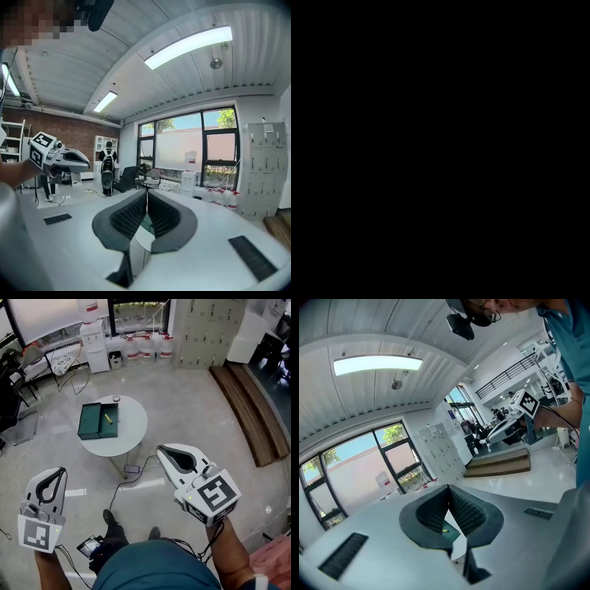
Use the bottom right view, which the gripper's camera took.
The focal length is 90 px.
Prompt: Estimate depth: pixel (436, 419). [feet]
Response: 11.8 ft

Prompt: Report the point-to-point distance between pixel (451, 443) and pixel (448, 379). [feet]
Response: 7.1 ft

Prompt: Work out how far pixel (449, 479) is from the camera's viewpoint. [feet]
Response: 8.2 ft

Prompt: Could you estimate how far pixel (451, 443) is from the camera in feet?
Response: 9.8 ft

Prompt: Estimate how far pixel (412, 393) lies from pixel (436, 419) in the physical scene. [feet]
Response: 4.8 ft

Prompt: Please give distance of pixel (449, 479) from pixel (501, 476). [feet]
Response: 4.8 ft

Prompt: For this image, determine the depth of pixel (501, 476). [feet]
Response: 6.2 ft

Prompt: At what distance from the camera does pixel (489, 474) appear in feet?
Response: 7.1 ft

